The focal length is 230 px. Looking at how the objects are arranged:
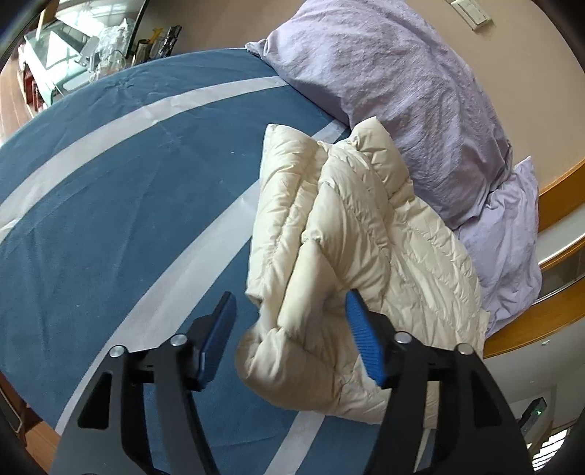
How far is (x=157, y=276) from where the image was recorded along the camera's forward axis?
0.11m

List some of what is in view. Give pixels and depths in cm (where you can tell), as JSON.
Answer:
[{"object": "cream puffer jacket", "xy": [350, 234]}, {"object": "lilac pillow", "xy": [402, 95], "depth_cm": 28.9}, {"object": "blue bed sheet", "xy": [110, 190], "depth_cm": 11.0}]

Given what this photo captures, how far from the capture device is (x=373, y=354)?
72 mm

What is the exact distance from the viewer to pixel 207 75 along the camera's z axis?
0.700 ft

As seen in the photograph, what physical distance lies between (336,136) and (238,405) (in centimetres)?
36.6

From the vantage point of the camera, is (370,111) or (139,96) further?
(370,111)

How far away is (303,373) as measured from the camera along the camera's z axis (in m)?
0.10

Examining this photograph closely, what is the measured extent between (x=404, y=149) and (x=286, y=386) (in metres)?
0.40

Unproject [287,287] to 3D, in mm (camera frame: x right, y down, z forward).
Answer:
(-2, 24, 107)

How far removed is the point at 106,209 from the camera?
4.12 inches

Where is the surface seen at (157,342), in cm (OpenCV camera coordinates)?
(-7.3, 5.8, 9.7)

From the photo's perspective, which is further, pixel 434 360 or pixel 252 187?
pixel 252 187

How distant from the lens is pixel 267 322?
3.85 inches

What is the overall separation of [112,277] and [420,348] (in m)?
0.15

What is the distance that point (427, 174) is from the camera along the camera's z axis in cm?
36.1

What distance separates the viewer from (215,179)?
0.544 ft

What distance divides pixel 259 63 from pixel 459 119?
37.9 cm

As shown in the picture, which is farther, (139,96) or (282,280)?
(139,96)
